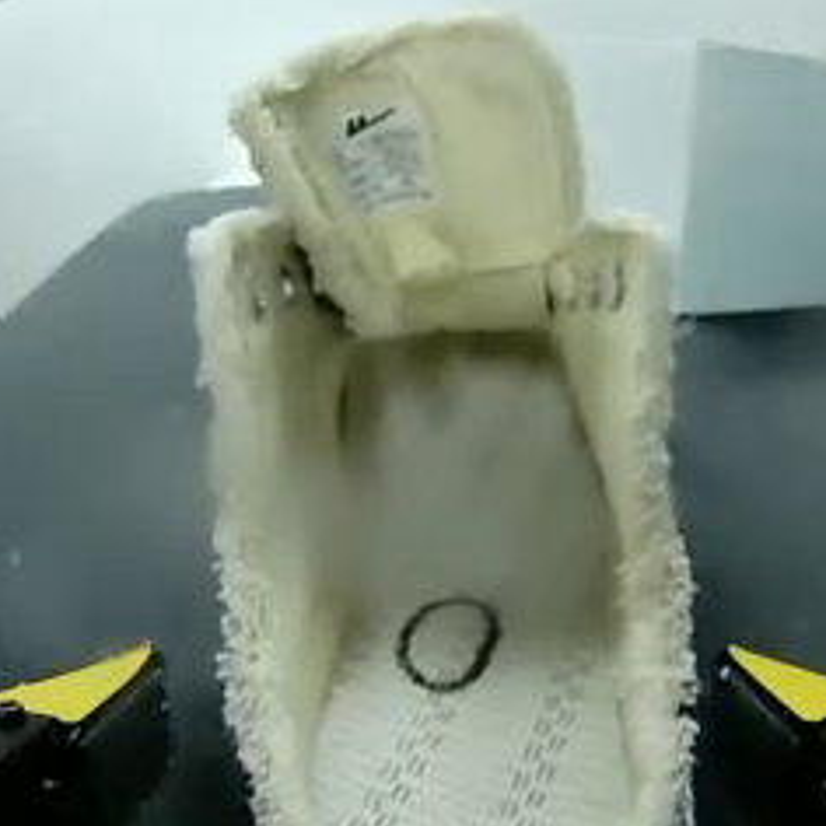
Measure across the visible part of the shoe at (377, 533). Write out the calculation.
Real size ≈ 7.4 cm
Edge pixels: (216, 545), (673, 512)
Size in the image = √((673 - 216)² + (545 - 512)²) = 458 px
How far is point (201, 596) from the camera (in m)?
0.190
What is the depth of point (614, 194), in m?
0.429
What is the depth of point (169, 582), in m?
0.194
